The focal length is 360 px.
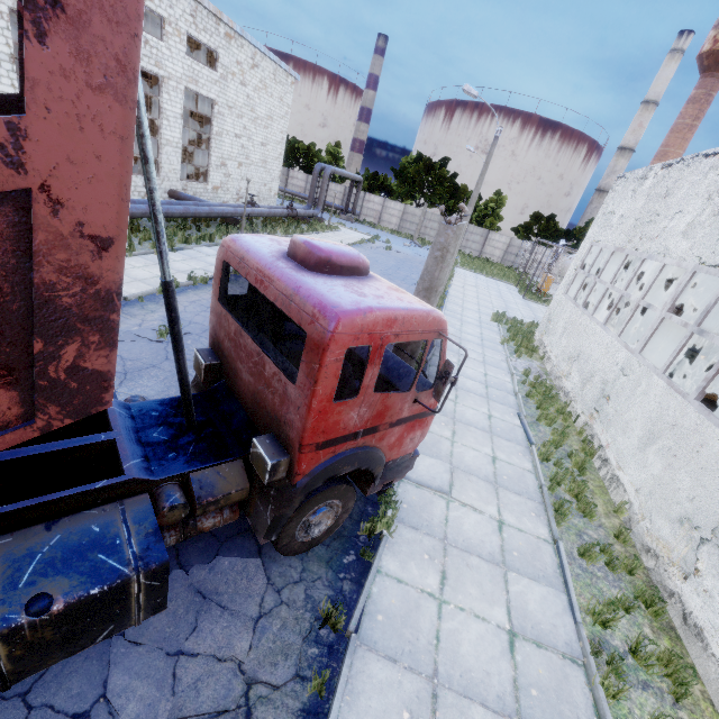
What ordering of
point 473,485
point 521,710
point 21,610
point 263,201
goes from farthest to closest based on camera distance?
1. point 263,201
2. point 473,485
3. point 521,710
4. point 21,610

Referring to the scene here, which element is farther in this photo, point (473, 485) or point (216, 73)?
point (216, 73)

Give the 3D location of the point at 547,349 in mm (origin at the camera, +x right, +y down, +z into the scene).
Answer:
(8383, -425, 16016)

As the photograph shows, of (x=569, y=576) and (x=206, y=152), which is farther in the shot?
(x=206, y=152)

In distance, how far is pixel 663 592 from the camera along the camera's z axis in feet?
20.2

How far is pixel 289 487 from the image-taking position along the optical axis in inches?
159

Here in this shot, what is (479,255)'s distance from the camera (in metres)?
48.1

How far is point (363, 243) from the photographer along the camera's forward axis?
107 ft

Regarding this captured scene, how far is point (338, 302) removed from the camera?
3.44 metres

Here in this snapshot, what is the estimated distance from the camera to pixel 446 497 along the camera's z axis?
272 inches

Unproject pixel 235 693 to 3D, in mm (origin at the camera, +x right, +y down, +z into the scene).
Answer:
(-1232, 3317, 3568)

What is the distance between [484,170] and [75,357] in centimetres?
2098

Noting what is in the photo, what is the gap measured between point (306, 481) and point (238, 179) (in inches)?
1210

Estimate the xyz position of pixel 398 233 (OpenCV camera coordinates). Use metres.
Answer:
(5.11, -16.67, 47.41)

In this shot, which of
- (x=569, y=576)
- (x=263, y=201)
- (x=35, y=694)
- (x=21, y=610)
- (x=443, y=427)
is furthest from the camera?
(x=263, y=201)

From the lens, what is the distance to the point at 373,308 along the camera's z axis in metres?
3.50

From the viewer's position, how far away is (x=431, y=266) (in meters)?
5.63

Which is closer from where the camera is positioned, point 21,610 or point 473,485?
point 21,610

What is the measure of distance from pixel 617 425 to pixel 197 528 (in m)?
9.79

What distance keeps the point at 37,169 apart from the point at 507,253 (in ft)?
170

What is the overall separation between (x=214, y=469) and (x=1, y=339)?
2.72 m

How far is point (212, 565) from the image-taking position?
4594mm

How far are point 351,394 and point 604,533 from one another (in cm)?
659
